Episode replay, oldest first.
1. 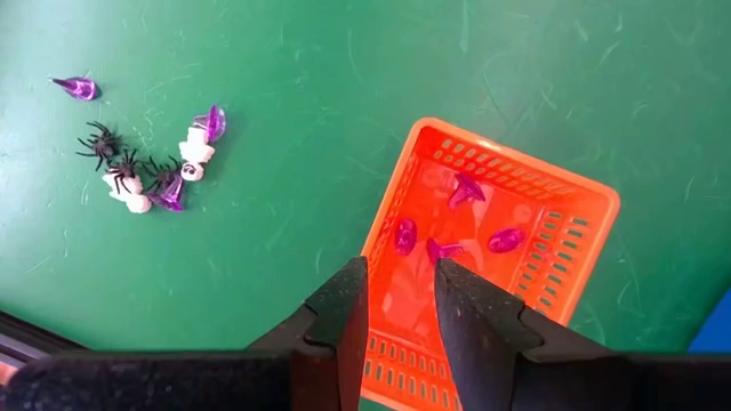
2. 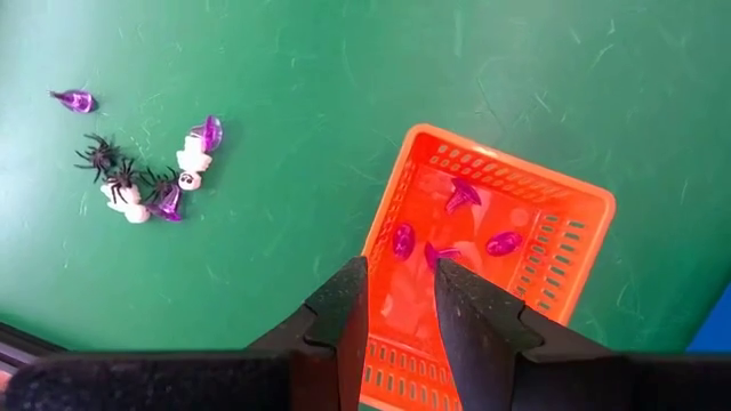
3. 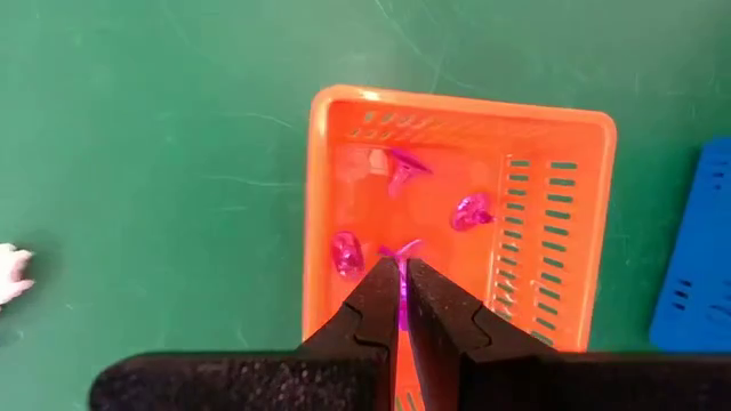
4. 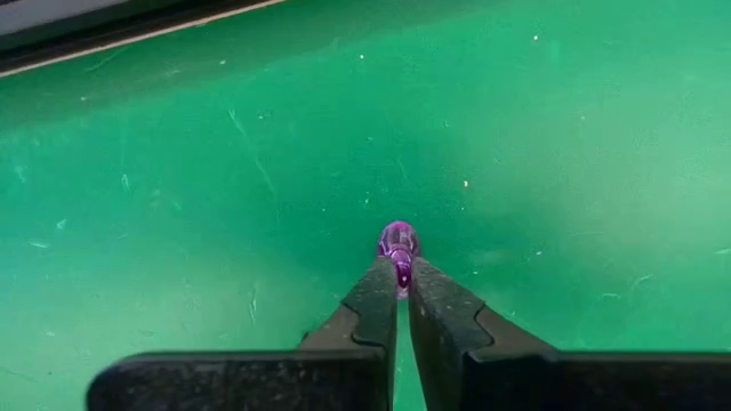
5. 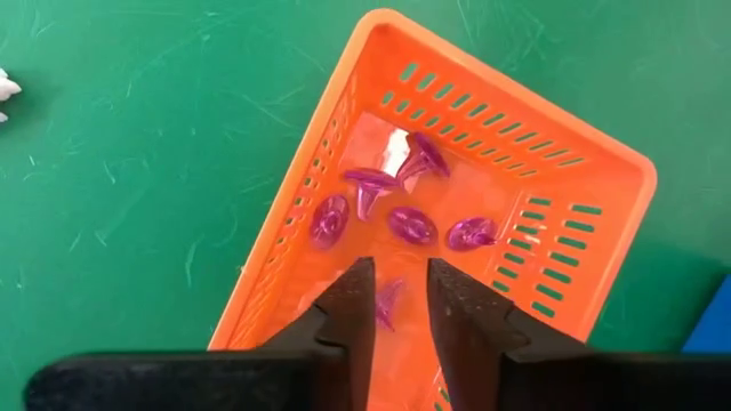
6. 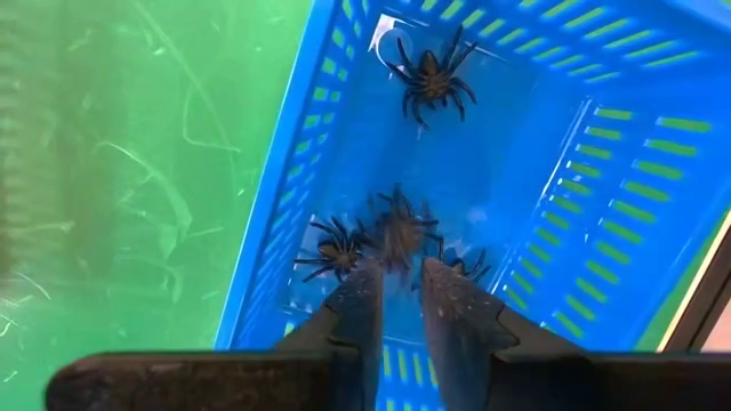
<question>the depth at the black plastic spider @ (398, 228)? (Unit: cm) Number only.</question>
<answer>14.6</answer>
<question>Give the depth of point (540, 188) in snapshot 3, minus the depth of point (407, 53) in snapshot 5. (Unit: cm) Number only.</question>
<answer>5.1</answer>
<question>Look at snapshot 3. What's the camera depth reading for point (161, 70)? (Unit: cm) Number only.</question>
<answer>15.1</answer>
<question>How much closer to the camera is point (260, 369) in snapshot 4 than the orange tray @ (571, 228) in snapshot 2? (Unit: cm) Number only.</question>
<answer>17.3</answer>
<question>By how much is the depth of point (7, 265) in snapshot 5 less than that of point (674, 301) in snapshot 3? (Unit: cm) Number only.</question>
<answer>6.9</answer>
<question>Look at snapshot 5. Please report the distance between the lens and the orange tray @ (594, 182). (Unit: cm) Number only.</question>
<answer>13.7</answer>
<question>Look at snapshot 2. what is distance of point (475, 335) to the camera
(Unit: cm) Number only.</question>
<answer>7.5</answer>
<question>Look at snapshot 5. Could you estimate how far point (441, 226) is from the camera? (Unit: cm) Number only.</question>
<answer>16.9</answer>
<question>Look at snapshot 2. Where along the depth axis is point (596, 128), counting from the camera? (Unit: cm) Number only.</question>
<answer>23.9</answer>
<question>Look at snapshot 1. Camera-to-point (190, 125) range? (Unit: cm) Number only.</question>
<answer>25.4</answer>
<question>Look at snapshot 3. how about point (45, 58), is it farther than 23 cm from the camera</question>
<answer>no</answer>
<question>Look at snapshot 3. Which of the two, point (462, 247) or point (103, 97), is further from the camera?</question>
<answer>point (462, 247)</answer>
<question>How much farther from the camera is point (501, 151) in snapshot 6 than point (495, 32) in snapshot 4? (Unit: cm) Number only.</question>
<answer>3.4</answer>
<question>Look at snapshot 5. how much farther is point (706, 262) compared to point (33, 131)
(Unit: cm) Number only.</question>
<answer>5.9</answer>
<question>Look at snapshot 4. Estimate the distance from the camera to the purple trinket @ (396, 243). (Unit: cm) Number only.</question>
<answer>11.4</answer>
